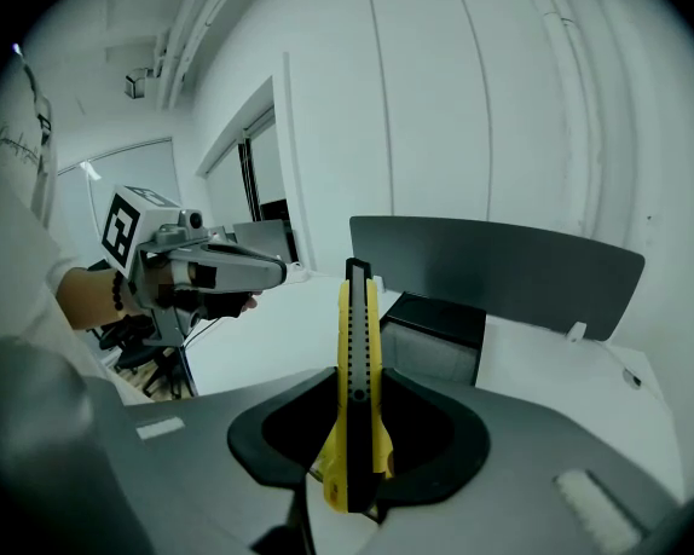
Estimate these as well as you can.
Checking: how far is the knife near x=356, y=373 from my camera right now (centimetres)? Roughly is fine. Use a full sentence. Seen from the camera, the knife near x=356, y=373 lies at a depth of 11 cm.
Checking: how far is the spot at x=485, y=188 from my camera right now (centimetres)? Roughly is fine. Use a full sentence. Seen from the camera, the spot at x=485, y=188 lies at a depth of 39 cm.
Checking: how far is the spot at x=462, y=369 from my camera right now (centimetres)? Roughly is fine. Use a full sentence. Seen from the camera, the spot at x=462, y=369 lies at a depth of 24 cm.
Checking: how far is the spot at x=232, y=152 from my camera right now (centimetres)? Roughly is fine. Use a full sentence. Seen from the camera, the spot at x=232, y=152 lies at a depth of 138 cm.
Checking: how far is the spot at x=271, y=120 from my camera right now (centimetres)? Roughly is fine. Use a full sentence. Seen from the camera, the spot at x=271, y=120 lies at a depth of 98 cm.
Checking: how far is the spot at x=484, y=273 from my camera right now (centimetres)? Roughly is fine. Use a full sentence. Seen from the camera, the spot at x=484, y=273 lies at a depth of 37 cm.
